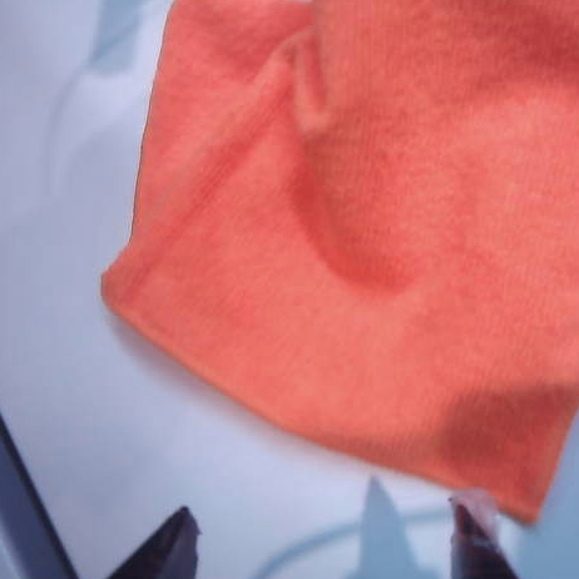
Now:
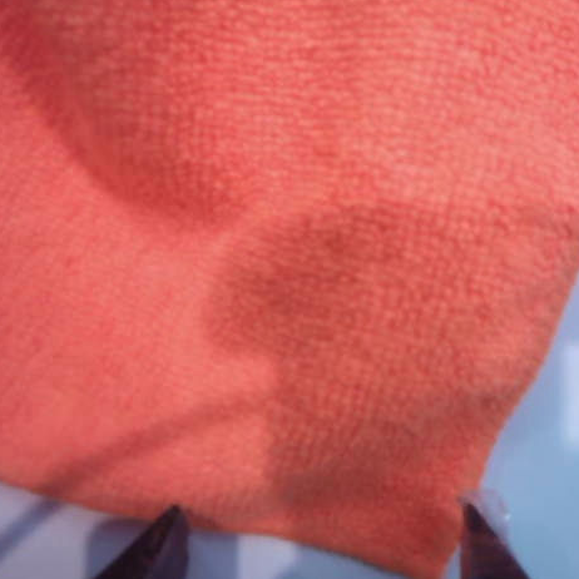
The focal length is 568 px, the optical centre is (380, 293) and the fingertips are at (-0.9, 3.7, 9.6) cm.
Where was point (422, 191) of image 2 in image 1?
[512, 263]
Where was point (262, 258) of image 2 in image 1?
[421, 307]
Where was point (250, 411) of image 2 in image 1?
[415, 388]
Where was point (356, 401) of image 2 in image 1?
[476, 379]
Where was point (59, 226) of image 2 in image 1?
[311, 292]
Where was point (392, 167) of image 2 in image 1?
[495, 251]
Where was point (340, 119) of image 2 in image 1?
[466, 229]
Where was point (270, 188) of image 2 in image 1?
[426, 268]
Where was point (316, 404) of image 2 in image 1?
[453, 380]
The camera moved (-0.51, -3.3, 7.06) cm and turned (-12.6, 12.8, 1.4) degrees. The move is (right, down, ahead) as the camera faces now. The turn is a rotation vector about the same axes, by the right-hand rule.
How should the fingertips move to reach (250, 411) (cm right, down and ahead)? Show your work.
In image 1: (415, 388)
Lens distortion: small
With the camera's turn undone = (415, 388) rotated by (12.6, -12.8, -1.4) degrees = (288, 263)
Shift in y = 263 - 411 = -148 px
Pixels from centre = 263 - 293 = -30 px
Depth = (focal length * move down - pixels from centre * move ahead) / shift = (568 * (-3.3) - (-30) * 7.06) / (-148) = (-1874.4 - (-211.8)) / (-148) = -1662.6 / (-148) = 11.2 cm
Right of the camera = (x - centre x) * depth / focal length = (250 - 380) * 11.2 / 568 = -2.6 cm
Down from the camera = (y - centre y) * depth / focal length = (411 - 293) * 11.2 / 568 = 2.3 cm
From the fingertips = (right, down, depth) - fingertips = (-2.6, 2.3, 11.2) - (-0.9, 3.7, 9.6) = (-1.7, -1.4, 1.6) cm
Between the fingers? no
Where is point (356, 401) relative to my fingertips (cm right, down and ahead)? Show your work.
In image 1: (476, 379)
Lens distortion: small
With the camera's turn undone = (476, 379) rotated by (12.6, -12.8, -1.4) degrees = (348, 252)
Shift in y = 252 - 401 = -149 px
Pixels from centre = 252 - 293 = -41 px
Depth = (focal length * move down - pixels from centre * move ahead) / shift = (568 * (-3.3) - (-41) * 7.06) / (-149) = (-1874.4 - (-289.46)) / (-149) = -1584.94 / (-149) = 10.6 cm
Right of the camera = (x - centre x) * depth / focal length = (356 - 380) * 10.6 / 568 = -0.4 cm
Down from the camera = (y - centre y) * depth / focal length = (401 - 293) * 10.6 / 568 = 2.0 cm
From the fingertips = (right, down, depth) - fingertips = (-0.4, 2.0, 10.6) - (-0.9, 3.7, 9.6) = (0.5, -1.7, 1.0) cm
Between the fingers? no
